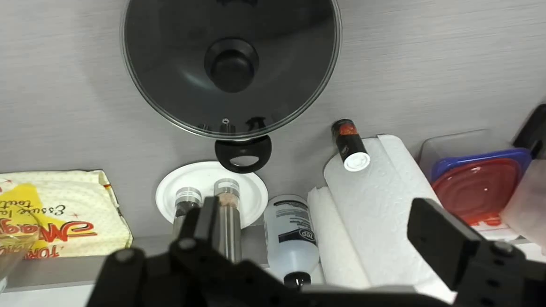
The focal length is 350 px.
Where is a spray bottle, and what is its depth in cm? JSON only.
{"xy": [292, 230], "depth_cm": 66.0}
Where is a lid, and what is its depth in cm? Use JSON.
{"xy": [285, 84], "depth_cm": 47.0}
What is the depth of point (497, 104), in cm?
60.4
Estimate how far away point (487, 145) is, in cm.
66.2
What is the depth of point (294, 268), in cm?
63.2
